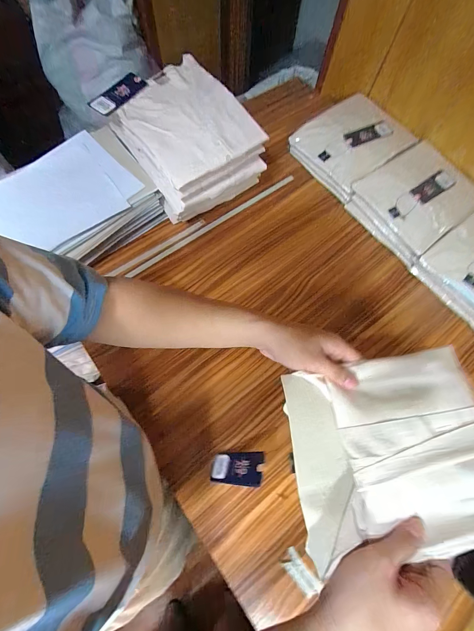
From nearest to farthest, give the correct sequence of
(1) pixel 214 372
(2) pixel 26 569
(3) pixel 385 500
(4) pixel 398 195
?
(2) pixel 26 569 → (3) pixel 385 500 → (1) pixel 214 372 → (4) pixel 398 195

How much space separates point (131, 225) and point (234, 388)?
0.404 meters

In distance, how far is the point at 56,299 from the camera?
285mm

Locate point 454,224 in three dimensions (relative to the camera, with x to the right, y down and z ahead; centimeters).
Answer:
(45.8, -19.1, 58.6)

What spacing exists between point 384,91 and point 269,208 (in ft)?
1.356

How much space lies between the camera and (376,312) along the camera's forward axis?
594mm

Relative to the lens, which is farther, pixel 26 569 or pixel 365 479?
pixel 365 479

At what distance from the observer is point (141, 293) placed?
355 mm

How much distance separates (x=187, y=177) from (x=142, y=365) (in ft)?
1.179

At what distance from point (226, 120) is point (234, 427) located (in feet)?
1.872

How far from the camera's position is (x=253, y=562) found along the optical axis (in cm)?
44.1

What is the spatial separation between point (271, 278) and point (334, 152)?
0.345 m

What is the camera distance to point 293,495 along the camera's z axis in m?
0.469

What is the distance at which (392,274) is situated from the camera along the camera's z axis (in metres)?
0.626

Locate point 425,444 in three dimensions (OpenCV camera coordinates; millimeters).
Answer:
(210, 144, 309)

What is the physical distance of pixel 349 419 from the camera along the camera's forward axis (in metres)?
0.330

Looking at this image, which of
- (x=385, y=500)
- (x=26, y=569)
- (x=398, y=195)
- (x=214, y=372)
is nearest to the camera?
(x=26, y=569)

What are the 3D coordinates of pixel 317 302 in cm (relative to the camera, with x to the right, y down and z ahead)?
(17.1, -2.7, 59.6)

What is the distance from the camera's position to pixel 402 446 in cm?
30.7

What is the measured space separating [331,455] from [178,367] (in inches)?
12.55

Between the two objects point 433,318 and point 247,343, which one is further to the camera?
point 433,318

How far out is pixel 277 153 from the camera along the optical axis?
73.5 cm
